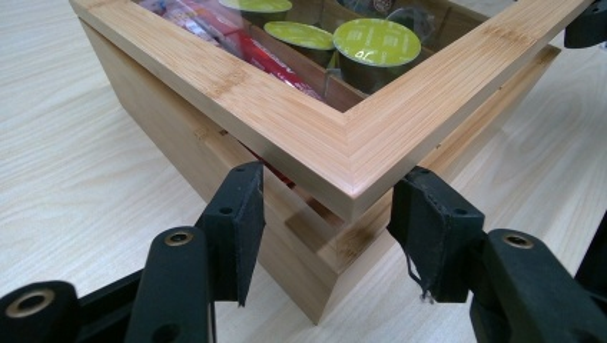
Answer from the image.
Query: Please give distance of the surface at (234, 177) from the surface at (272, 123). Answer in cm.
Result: 1.9 cm
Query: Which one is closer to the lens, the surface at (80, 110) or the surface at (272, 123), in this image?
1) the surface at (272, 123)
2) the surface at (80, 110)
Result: 1) the surface at (272, 123)
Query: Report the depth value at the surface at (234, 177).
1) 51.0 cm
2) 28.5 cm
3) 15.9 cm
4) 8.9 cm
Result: 4) 8.9 cm
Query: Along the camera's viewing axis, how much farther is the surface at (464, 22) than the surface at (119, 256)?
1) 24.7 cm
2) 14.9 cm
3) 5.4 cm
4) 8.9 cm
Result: 3) 5.4 cm
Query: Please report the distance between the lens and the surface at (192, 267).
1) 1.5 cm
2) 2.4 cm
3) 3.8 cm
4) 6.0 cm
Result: 4) 6.0 cm
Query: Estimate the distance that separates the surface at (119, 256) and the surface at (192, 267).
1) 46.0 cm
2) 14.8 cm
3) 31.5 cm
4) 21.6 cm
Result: 2) 14.8 cm
